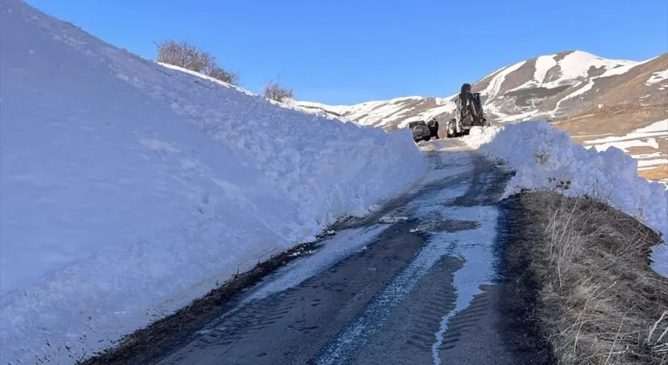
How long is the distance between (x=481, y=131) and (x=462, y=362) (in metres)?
24.9

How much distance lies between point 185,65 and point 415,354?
3455cm

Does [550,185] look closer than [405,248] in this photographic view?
No

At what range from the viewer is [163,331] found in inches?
203

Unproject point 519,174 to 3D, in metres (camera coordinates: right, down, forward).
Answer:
(4.39, -0.20, 11.77)

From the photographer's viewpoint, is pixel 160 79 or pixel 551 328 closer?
pixel 551 328

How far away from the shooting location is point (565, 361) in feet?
12.4

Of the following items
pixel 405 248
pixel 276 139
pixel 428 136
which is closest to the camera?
pixel 405 248

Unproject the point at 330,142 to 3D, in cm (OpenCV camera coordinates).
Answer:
(-9, -116, 1456)

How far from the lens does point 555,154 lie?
12141 mm

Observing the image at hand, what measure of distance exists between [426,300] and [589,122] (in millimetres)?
42721

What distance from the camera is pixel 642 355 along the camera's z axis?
377 cm

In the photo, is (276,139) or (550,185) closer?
(550,185)

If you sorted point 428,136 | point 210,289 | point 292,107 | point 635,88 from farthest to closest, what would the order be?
point 635,88 > point 428,136 > point 292,107 > point 210,289

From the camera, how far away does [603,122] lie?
40.8 metres

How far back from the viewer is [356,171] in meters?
13.4

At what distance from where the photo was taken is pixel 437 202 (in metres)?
11.0

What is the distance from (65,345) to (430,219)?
6.39 metres

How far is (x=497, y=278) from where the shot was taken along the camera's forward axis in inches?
230

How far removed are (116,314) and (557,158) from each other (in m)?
10.5

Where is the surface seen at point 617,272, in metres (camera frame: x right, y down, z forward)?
(3.52, 1.11, 6.16)

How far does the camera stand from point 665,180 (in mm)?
20219

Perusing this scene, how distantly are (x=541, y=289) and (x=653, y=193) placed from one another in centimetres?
910
